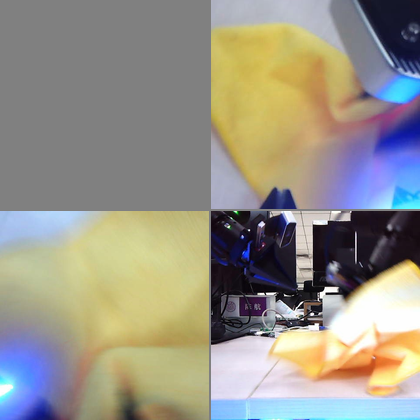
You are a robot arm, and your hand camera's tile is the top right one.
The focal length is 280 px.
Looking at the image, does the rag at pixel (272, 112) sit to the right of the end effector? no
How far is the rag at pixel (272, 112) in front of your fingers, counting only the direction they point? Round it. 14 centimeters
